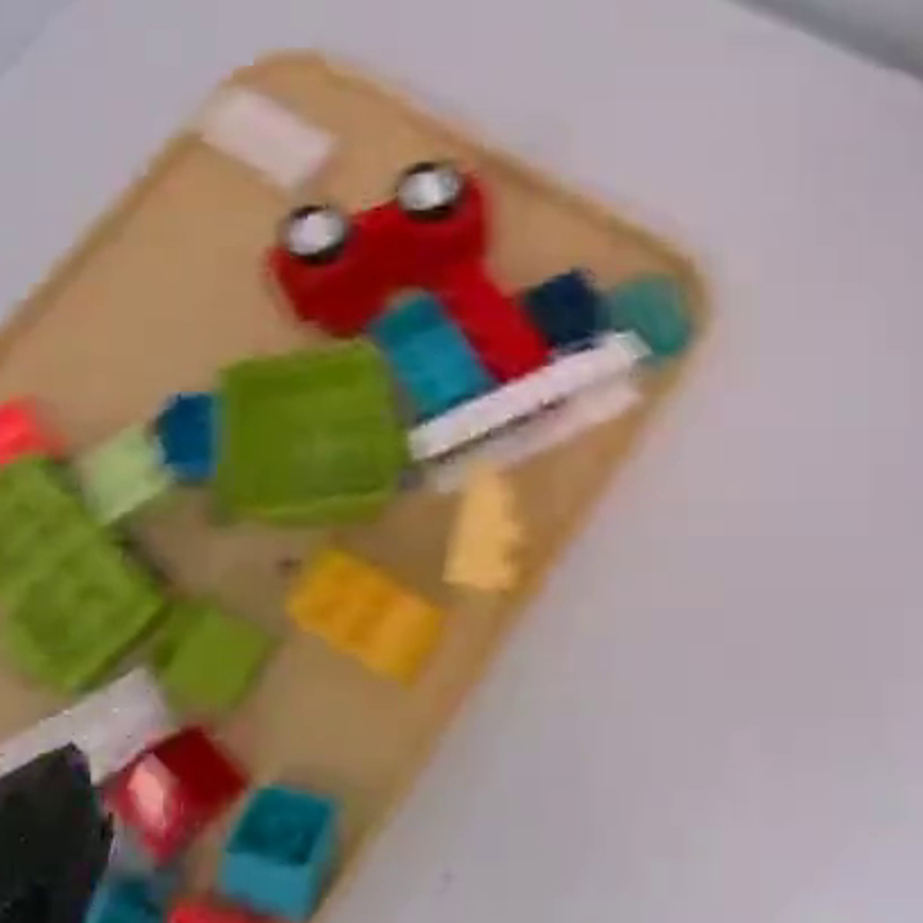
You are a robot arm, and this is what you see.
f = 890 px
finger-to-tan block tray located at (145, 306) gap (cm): 37.9
